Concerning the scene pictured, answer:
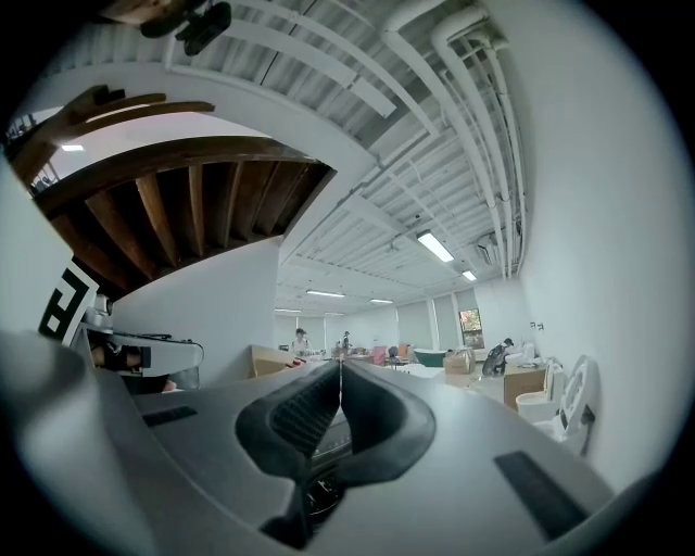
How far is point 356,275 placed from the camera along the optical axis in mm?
3800

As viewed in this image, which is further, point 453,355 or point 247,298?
point 453,355

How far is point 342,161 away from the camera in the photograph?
103.6cm

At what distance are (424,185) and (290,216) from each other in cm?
154.7

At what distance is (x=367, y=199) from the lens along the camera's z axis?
5.626 feet

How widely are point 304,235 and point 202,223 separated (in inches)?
43.19

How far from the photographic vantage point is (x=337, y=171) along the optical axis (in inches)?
44.60

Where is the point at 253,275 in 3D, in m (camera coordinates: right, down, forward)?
(-1.067, -0.075, 1.765)

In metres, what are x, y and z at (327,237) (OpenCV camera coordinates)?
(-0.264, -0.670, 2.409)

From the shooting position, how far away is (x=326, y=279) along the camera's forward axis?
405.2 cm

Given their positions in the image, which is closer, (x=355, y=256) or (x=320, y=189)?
(x=320, y=189)

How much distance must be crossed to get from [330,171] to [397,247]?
4.402 ft

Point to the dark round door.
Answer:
(317, 494)

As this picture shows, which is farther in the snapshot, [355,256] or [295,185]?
[355,256]

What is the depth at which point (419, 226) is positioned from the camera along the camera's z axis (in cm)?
191.5

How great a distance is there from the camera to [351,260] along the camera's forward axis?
10.445 ft

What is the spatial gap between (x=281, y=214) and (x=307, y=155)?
0.93 metres

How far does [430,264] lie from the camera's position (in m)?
3.49
